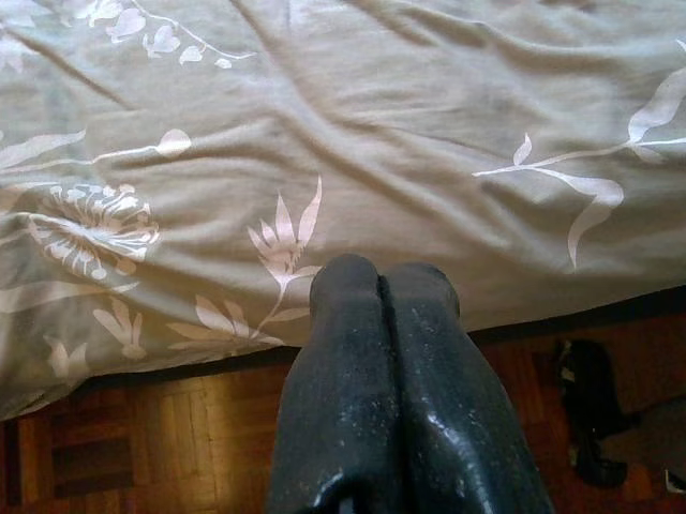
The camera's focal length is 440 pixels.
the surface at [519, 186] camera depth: 26.4 cm
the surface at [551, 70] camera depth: 27.1 cm
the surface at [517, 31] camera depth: 27.7 cm
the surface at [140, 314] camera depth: 27.9 cm
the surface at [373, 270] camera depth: 9.1 cm
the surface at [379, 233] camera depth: 26.8 cm
